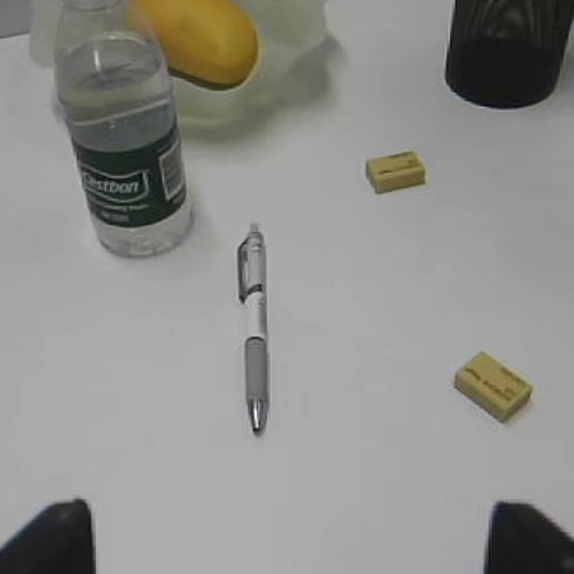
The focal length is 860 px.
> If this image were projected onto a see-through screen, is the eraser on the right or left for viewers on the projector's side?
Right.
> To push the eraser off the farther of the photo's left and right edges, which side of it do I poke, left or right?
Right.
